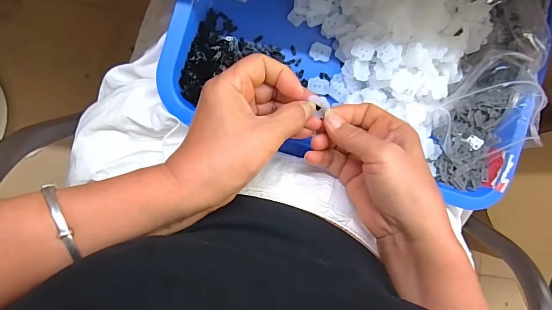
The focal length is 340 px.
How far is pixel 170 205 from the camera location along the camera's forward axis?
218 millimetres

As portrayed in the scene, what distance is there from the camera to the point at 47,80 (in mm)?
874

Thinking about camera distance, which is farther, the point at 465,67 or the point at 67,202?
the point at 465,67

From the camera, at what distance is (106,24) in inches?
37.04

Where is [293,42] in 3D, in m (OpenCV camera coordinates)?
(0.018, -0.117, 0.354)

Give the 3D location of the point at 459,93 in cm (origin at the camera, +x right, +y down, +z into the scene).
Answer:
(18.2, -6.2, 34.0)

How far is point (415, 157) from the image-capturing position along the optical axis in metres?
0.252

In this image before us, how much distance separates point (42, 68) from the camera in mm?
867

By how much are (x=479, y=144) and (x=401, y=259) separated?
199mm

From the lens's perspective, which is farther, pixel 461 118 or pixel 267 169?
pixel 461 118

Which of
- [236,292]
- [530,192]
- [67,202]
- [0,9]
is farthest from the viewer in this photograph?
[0,9]

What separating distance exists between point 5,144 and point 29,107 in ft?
2.190

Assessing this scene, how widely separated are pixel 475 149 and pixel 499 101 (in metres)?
0.058

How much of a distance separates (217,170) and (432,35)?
0.242 metres

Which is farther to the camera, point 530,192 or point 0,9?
point 0,9

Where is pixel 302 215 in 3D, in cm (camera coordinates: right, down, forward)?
(2.1, 4.7, 26.8)

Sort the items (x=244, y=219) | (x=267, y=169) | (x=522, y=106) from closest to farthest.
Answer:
(x=244, y=219) < (x=267, y=169) < (x=522, y=106)

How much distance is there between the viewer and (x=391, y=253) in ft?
0.856

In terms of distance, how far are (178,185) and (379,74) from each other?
22.3 cm

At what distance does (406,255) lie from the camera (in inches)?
9.99

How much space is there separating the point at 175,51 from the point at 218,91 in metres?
0.111

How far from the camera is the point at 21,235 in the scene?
0.195m

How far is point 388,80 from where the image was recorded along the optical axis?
338mm
